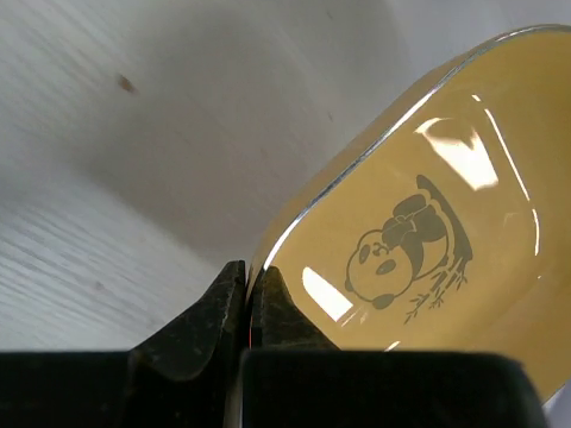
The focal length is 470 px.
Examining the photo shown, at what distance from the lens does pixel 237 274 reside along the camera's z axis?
131mm

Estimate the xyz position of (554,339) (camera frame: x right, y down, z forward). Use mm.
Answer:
(111, 52, 194)

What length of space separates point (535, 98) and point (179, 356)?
159 millimetres

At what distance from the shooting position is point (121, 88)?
16.8 cm

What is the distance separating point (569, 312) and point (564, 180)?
0.055 meters

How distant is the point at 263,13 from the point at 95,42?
71 millimetres

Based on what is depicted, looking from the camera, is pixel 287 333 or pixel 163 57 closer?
pixel 287 333

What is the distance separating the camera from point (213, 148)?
0.201 m

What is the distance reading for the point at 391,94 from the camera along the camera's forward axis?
26.1 cm

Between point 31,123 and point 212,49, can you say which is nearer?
point 31,123

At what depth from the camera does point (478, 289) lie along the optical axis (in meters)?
0.201

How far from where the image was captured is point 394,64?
0.255 metres

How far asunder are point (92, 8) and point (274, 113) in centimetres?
8.8

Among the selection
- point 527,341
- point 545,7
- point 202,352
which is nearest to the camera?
point 202,352

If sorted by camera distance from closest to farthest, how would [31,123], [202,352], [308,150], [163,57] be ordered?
[202,352], [31,123], [163,57], [308,150]

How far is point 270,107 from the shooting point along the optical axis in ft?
0.697

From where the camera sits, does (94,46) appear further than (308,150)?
No

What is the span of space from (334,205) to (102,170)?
0.087 metres

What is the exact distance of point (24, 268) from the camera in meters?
0.166

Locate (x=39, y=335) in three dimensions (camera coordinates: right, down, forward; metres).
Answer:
(-0.096, 0.048, 0.178)

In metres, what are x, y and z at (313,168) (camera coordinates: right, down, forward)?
(0.014, -0.024, 0.242)

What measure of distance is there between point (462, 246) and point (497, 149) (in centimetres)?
4.1

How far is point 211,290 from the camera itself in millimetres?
117
